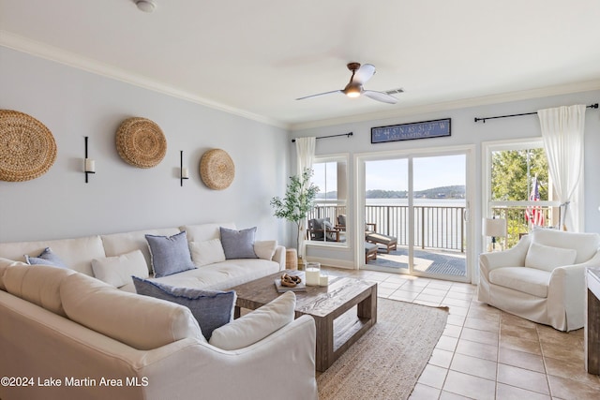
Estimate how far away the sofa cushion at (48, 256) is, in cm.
251.2
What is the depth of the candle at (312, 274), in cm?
291.2
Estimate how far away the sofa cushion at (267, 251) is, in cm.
417.6
